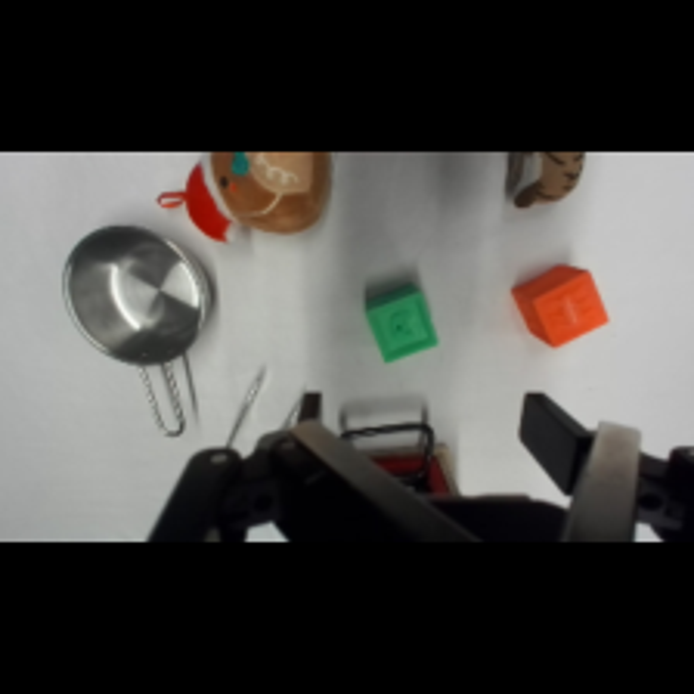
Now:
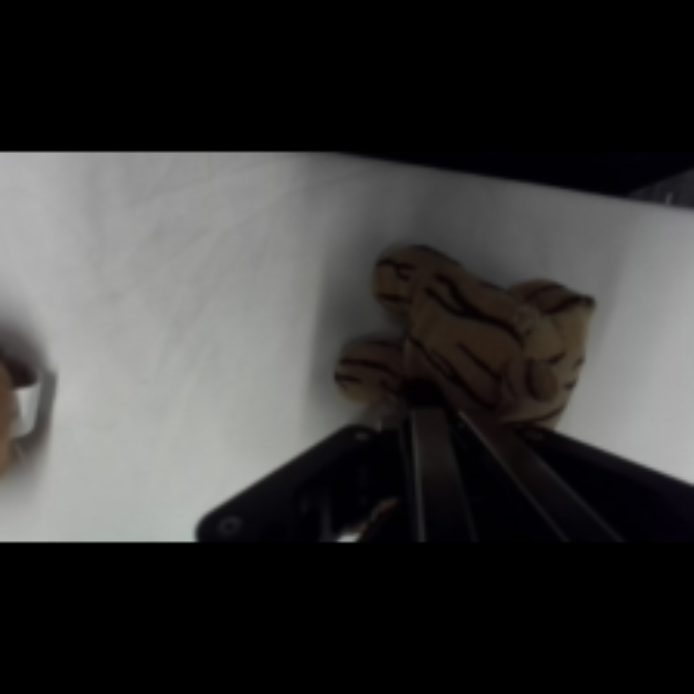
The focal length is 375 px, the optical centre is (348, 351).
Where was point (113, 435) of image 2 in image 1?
[364, 178]
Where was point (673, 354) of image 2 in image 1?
out of view
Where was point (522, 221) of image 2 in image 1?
out of view
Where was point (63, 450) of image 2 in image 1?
[338, 194]
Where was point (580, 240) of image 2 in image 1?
out of view
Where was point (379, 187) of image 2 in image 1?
out of view
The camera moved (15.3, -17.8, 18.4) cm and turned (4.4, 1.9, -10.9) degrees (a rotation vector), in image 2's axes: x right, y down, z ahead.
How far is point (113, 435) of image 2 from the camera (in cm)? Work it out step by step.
Same point in image 1: (364, 178)
Lens distortion: small
With the camera's turn undone = (364, 178) rotated by (-4.4, -1.9, 10.9) degrees = (380, 217)
Shift in x = 380 − 113 = 267 px
Pixels from centre = 380 − 348 = 32 px
Depth = (focal length × move right − pixels from centre × move ahead) / shift = (375 × 15.3 − 32 × 18.4) / 267 = (5737.5 − 588.8) / 267 = 5148.7 / 267 = 19.3 cm
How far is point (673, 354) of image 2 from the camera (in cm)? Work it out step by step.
Same point in image 1: out of view, so can't triangulate
Estimated depth ≈ 17.2 cm
